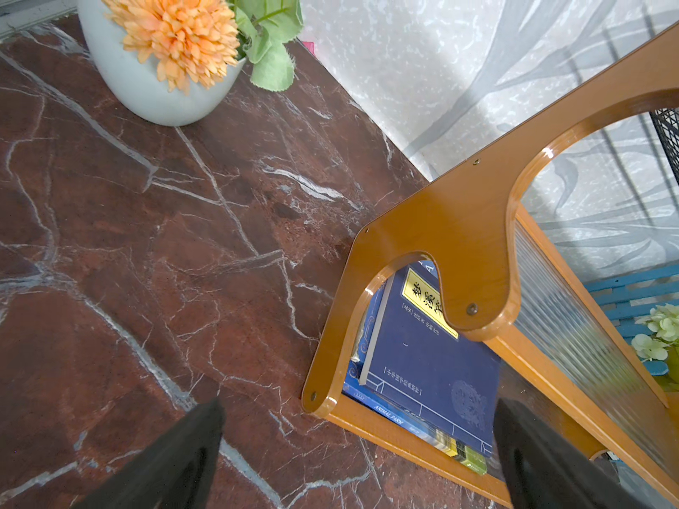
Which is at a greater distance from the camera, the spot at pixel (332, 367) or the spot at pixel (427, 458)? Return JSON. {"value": "spot at pixel (427, 458)"}
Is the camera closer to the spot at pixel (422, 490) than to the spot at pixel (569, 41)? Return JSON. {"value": true}
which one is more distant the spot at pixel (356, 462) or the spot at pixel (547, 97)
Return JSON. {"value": "spot at pixel (547, 97)"}
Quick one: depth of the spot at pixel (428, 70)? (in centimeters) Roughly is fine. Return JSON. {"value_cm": 40}
